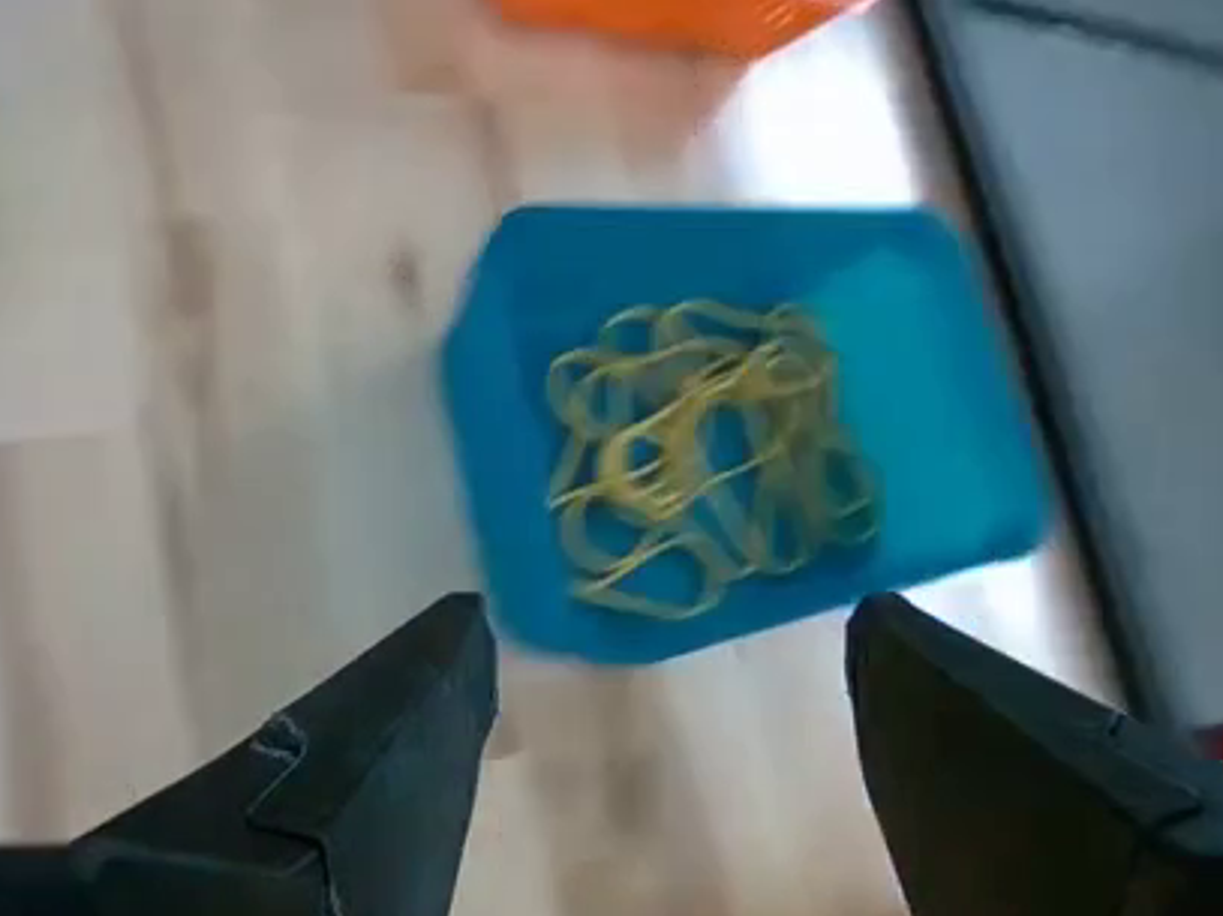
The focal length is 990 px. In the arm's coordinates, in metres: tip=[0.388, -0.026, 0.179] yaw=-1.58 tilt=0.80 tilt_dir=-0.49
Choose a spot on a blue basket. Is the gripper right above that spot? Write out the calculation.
Blue basket: at (734, 430)
Going straight down, the gripper lands at: (341, 740)
Gap right in the picture: about 0.132 m
Gap up in the picture: about 0.113 m
Picture right, in the arm's axes = (cos(yaw), sin(yaw)) = (cos(-1.58), sin(-1.58)) = (-0.009, -1.000)
Picture up, in the arm's axes = (-sin(yaw), cos(yaw)) = (1.000, -0.009)
Move = gap right * picture right + gap up * picture up = 0.132 * (-0.009, -1.000) + 0.113 * (1.000, -0.009) = (0.112, -0.133) m
New position = tip + move = (0.388, -0.026) + (0.112, -0.133) = (0.500, -0.159) m
Distance to move = sqrt(0.112^2 + (-0.133)^2) = 0.174 m
Lined up (within 0.02 m)? 0.174 >= 0.02, so no
